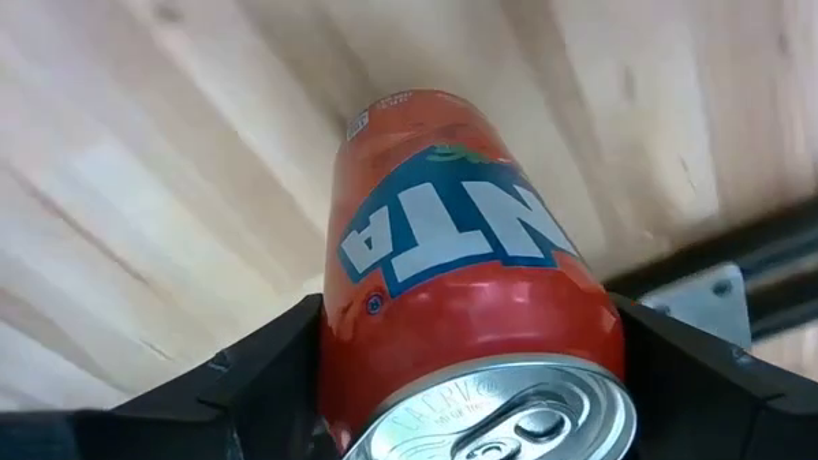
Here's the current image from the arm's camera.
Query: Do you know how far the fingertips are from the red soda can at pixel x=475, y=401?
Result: 3.7cm
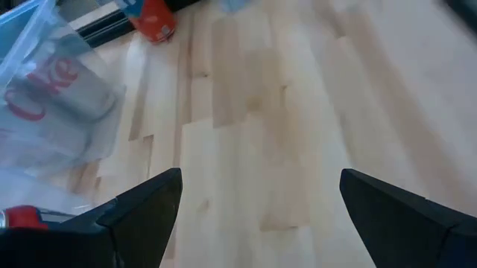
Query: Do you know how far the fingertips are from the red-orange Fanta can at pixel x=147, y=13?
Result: 38.2cm
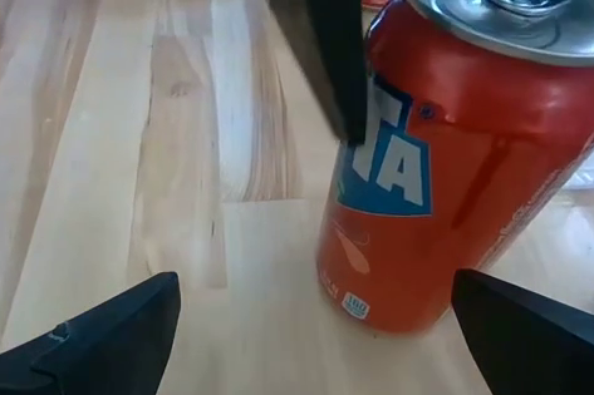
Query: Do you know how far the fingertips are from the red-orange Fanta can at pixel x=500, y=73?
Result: 6.5cm
